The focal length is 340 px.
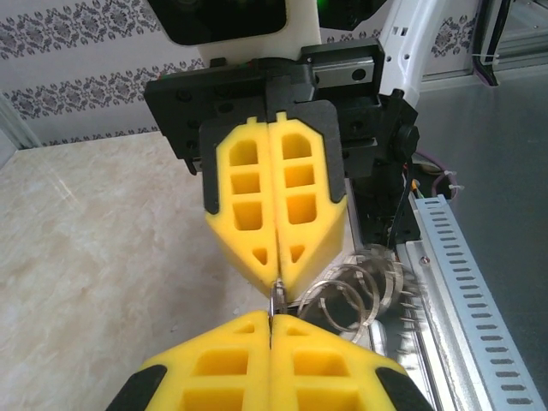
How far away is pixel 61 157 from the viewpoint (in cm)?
71.0

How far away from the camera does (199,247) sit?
0.464 metres

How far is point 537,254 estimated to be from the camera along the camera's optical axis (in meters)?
0.370

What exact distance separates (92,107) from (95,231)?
0.379m

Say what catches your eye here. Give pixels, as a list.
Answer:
- keyring (377, 274)

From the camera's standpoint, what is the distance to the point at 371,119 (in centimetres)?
15.7

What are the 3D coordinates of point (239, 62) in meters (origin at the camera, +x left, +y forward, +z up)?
(0.013, 0.146, 0.064)

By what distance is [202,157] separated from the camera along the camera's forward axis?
12.5cm

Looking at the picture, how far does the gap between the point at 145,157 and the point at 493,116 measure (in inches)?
24.41

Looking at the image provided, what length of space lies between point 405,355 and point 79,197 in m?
0.568

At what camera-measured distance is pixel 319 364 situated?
0.074m

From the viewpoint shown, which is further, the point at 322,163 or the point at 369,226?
the point at 369,226

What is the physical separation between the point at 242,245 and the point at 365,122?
8.7cm

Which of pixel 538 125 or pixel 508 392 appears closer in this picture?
pixel 508 392

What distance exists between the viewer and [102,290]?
1.447 ft

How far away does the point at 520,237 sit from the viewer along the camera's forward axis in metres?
0.388

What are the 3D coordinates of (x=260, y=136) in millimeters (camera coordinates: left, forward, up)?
(3, 124, 26)

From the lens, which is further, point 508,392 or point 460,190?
point 460,190
